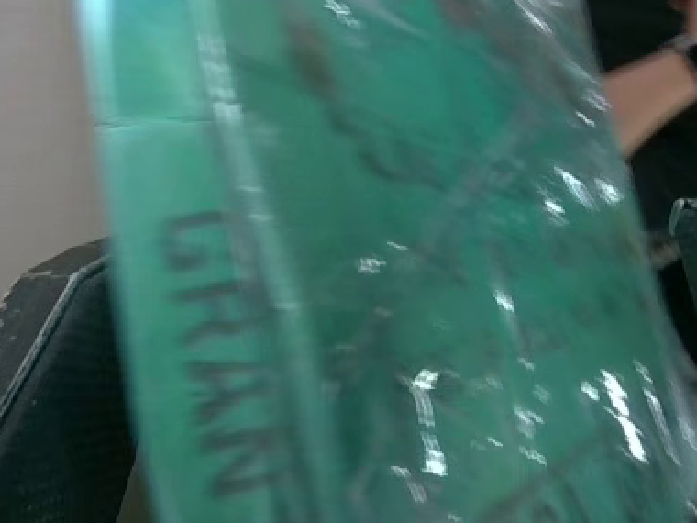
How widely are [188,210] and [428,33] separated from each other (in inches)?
2.46

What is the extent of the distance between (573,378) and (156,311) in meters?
0.081

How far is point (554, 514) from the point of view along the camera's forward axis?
10.2cm

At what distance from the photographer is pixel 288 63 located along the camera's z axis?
0.253 ft

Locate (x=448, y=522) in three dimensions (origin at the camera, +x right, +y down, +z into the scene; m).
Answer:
(0.011, 0.029, 0.082)

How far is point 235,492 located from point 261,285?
0.71 inches

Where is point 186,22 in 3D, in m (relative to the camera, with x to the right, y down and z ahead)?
(-0.015, -0.022, 0.066)

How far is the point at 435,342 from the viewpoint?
0.092 meters

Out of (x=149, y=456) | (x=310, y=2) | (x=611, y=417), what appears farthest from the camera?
(x=611, y=417)

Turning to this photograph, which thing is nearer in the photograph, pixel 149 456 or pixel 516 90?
pixel 149 456

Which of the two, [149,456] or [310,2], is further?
[310,2]

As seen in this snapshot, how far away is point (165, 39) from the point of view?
0.216ft

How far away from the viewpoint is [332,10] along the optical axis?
90 mm

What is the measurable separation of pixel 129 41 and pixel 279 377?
0.034 m

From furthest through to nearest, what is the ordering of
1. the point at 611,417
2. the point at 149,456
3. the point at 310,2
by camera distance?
the point at 611,417 > the point at 310,2 > the point at 149,456

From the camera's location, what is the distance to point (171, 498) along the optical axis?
0.207 ft

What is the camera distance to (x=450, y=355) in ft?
0.308

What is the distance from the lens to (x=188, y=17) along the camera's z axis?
6.6 cm

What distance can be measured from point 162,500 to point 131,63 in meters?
0.039

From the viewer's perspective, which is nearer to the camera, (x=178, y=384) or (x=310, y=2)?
(x=178, y=384)

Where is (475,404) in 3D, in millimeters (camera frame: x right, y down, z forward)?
(17, 18, 95)

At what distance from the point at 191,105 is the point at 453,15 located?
7.1 centimetres

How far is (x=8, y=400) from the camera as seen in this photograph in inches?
2.54
